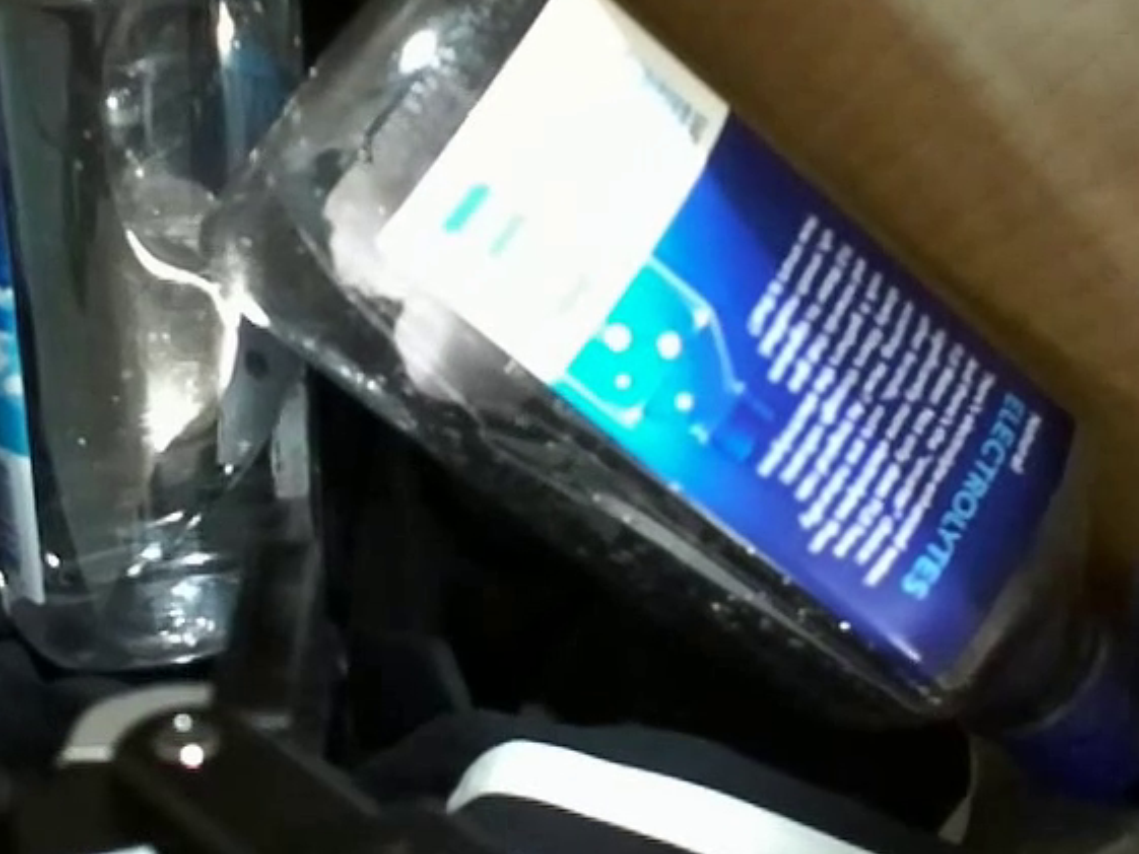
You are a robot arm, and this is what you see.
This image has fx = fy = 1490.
Q1. The blue-labelled bottle near (541, 256) width? Answer in a sentence.
A1. The width of the blue-labelled bottle near (541, 256) is 64 millimetres.

Q2. What's the distance to the blue label near (802, 392) from the camera position? Answer in a sentence.
A2. Seen from the camera, the blue label near (802, 392) lies at a depth of 206 millimetres.

Q3. how far away is the blue-labelled bottle near (541, 256) from the blue label near (802, 392)
Answer in a sentence.
A3. The distance of the blue label near (802, 392) from the blue-labelled bottle near (541, 256) is about 42 millimetres.

Q4. From where this photo was taken, how far away is the blue-labelled bottle near (541, 256)? Answer in a sentence.
A4. In this image, the depth of the blue-labelled bottle near (541, 256) is roughly 195 millimetres.

